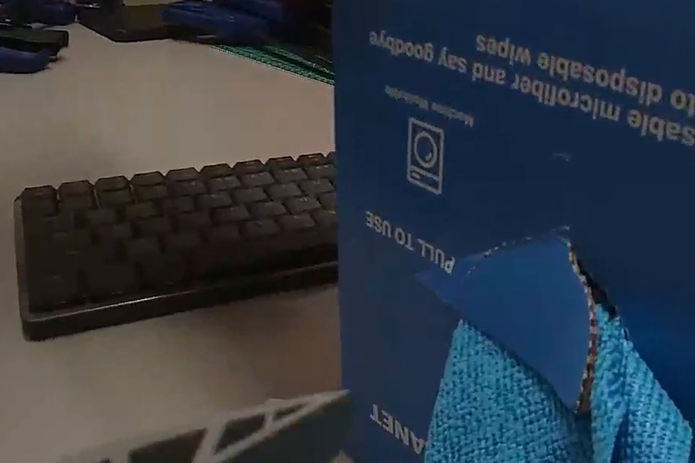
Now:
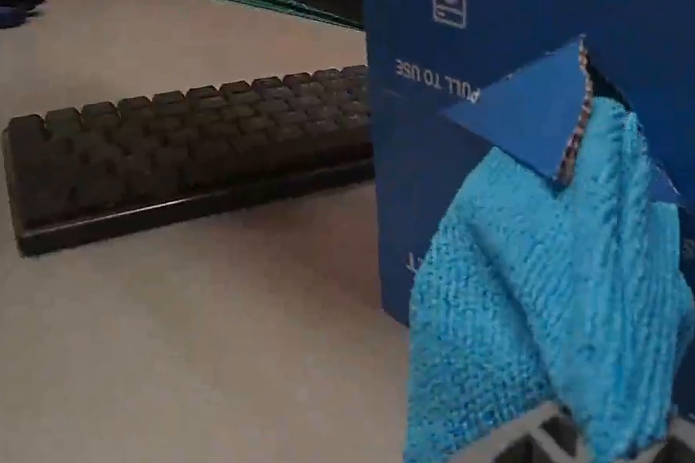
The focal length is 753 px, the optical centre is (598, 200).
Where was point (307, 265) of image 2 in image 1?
[308, 368]
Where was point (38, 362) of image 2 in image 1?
[37, 461]
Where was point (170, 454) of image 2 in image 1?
out of view
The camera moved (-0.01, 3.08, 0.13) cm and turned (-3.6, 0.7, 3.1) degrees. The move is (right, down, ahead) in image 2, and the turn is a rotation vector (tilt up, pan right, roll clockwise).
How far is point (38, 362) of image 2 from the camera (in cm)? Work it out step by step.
Match in image 1: (37, 461)
Lens distortion: too large to triangulate
Estimated depth ≈ 23.8 cm
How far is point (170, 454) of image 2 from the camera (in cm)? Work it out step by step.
Match in image 1: out of view, so can't triangulate
Estimated depth ≈ 21.0 cm
